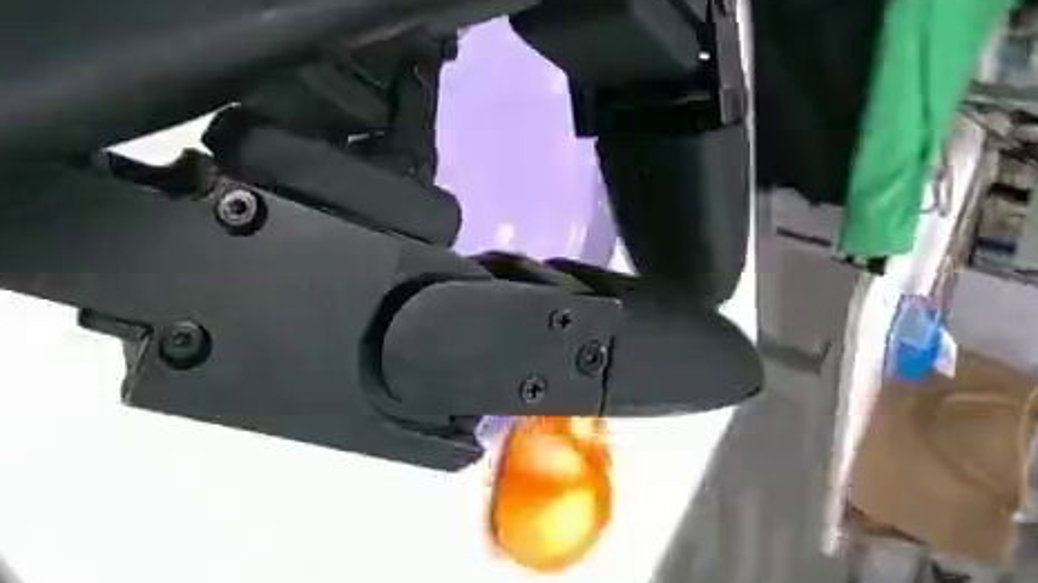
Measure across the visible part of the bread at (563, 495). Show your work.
Real span ≈ 7.0 cm
Edges: (489, 495), (614, 495)
Apparent span = 614 - 489 = 125 px
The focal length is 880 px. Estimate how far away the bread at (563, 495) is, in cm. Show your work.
Distance = focal length * real span / apparent span = 880 * 7.0 / 125 = 49.3 cm
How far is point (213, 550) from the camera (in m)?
0.296
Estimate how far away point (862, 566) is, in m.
5.149
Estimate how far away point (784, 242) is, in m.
1.008
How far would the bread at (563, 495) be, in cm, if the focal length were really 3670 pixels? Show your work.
Distance = focal length * real span / apparent span = 3670 * 7.0 / 125 = 205.5 cm
